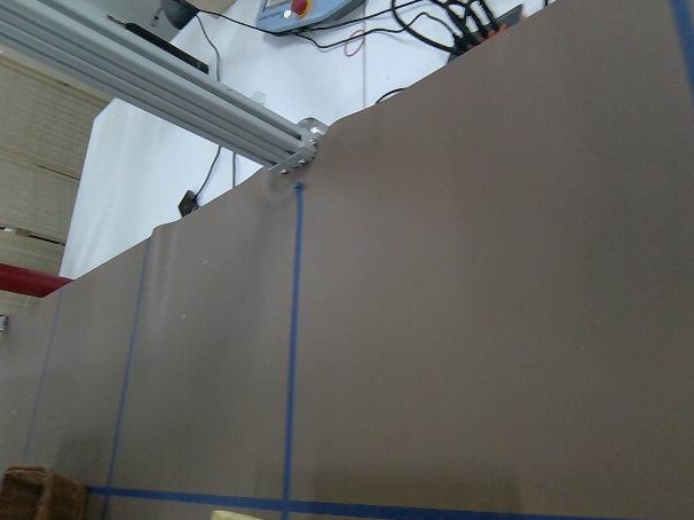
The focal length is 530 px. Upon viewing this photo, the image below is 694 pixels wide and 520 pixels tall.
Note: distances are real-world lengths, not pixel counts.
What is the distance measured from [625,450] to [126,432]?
1.819 feet

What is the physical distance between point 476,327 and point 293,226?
0.240 m

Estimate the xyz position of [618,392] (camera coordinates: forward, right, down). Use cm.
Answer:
(31.8, 16.4, 8.0)

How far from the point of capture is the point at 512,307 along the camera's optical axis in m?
0.377

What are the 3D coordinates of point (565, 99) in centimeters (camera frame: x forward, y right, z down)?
(39.7, 16.5, -12.2)

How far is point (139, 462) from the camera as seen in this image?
0.609 meters

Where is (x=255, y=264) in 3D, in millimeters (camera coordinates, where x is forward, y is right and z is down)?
(577, -99, 4)

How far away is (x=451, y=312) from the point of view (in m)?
0.407

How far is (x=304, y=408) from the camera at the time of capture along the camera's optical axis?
1.552ft

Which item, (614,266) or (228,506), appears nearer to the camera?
(614,266)

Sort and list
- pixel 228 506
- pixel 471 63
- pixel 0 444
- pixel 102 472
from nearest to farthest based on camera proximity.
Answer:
pixel 471 63 → pixel 228 506 → pixel 102 472 → pixel 0 444

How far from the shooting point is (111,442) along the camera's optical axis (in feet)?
2.157

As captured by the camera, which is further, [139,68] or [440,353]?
[139,68]

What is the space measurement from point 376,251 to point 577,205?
0.173 meters

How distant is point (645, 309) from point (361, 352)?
0.716 feet

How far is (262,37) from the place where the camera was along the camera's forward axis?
3.015 ft

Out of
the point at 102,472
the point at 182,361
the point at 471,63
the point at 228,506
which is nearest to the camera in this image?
the point at 471,63

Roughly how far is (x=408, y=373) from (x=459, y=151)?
0.621 ft

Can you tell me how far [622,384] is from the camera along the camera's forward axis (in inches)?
12.54

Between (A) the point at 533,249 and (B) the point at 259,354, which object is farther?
(B) the point at 259,354

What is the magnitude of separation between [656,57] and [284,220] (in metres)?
0.362

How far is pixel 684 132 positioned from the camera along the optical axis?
0.337m

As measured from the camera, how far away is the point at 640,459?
0.989 ft
